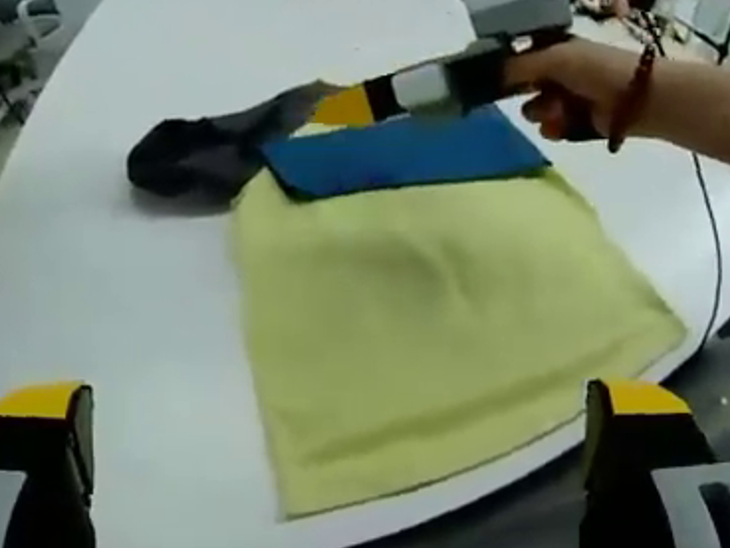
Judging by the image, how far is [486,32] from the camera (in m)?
0.215

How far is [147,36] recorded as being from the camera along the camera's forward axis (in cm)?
54.9

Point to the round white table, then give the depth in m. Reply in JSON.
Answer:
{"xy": [86, 280], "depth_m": 0.272}

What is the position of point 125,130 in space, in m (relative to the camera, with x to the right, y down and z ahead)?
(-0.263, -0.150, 0.388)

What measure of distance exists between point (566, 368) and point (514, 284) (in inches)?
3.23

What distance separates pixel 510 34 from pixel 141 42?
23.43 inches

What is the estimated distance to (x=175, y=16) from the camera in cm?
61.6

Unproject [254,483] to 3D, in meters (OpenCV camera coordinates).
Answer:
(-0.060, 0.123, 0.216)

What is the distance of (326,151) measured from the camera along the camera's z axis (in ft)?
1.307

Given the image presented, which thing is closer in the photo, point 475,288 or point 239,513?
point 239,513

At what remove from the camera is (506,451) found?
24.6 centimetres

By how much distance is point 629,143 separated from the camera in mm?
535

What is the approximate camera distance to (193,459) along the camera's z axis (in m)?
0.216

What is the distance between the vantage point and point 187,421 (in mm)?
230

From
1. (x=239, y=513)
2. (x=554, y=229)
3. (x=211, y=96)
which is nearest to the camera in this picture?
(x=239, y=513)

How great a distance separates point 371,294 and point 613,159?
0.423 meters

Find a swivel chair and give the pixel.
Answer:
(16, 24)

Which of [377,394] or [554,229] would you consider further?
[554,229]

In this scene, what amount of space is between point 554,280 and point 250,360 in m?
0.253

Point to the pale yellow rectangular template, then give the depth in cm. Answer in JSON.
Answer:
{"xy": [433, 302], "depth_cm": 30.9}
